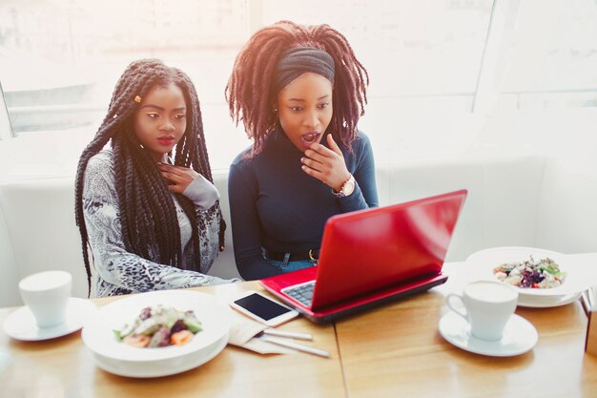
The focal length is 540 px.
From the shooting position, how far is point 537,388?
2.62 ft

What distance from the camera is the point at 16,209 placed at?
1706 millimetres

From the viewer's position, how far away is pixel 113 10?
245 cm

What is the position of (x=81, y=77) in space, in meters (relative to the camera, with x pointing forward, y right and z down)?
(2.62, -1.05, -0.58)

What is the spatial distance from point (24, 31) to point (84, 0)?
303 mm

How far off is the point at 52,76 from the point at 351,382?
2.30m

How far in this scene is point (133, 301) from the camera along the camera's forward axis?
104 centimetres

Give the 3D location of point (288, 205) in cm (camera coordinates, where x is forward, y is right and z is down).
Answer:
(161, -3, 2)

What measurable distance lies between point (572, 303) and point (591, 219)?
3.29ft

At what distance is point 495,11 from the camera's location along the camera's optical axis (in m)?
2.85

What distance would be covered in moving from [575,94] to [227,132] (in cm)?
197

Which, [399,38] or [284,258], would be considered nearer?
[284,258]

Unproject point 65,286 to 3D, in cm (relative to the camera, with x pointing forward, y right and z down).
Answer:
(94, -40, 15)

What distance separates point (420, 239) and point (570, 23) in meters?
2.52

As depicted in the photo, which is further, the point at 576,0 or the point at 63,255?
the point at 576,0

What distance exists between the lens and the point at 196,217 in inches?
62.7

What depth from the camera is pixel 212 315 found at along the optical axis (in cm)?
97

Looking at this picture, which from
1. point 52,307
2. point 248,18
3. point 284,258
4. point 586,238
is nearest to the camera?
point 52,307

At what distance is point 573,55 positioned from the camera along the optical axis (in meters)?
3.04

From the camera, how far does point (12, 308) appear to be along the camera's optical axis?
1.07m

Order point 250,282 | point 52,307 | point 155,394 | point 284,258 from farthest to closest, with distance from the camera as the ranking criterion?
point 284,258, point 250,282, point 52,307, point 155,394

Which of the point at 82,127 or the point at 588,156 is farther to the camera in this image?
the point at 82,127

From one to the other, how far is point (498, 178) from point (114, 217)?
1391 millimetres
